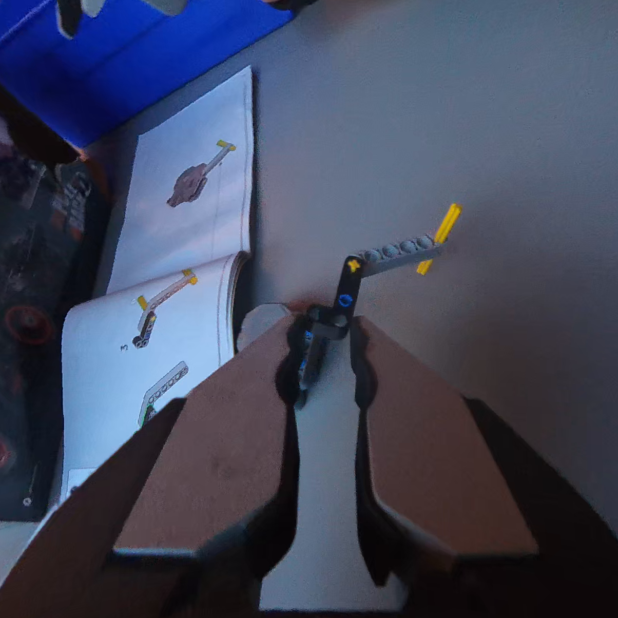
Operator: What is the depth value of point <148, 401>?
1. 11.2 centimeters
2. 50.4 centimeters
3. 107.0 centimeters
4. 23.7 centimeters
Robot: 4
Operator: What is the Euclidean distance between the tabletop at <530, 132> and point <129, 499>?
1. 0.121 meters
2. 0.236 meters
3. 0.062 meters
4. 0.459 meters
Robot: 2
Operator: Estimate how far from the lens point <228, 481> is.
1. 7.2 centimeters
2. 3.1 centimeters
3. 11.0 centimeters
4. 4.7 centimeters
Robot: 1
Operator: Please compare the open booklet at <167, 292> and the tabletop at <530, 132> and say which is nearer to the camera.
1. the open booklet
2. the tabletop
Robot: 2
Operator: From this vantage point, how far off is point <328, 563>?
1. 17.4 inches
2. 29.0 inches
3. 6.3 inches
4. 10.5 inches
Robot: 3
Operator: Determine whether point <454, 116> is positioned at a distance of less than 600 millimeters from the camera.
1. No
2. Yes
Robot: 2
